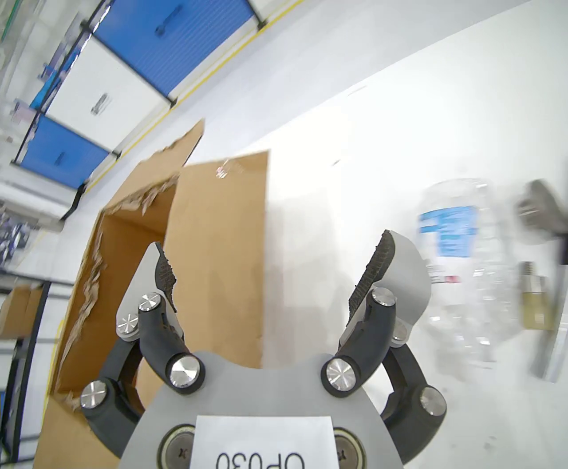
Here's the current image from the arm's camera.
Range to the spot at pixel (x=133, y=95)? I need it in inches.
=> 105.9 inches from the camera.
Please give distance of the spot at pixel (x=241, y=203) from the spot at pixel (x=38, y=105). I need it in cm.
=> Around 424.1 centimeters.
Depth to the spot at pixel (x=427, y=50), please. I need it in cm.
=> Roughly 30.6 centimeters from the viewpoint.
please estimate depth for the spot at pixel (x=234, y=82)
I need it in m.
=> Close to 1.989 meters.
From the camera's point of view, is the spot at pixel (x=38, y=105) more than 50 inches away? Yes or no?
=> Yes
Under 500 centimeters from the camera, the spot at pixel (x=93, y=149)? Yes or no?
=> Yes
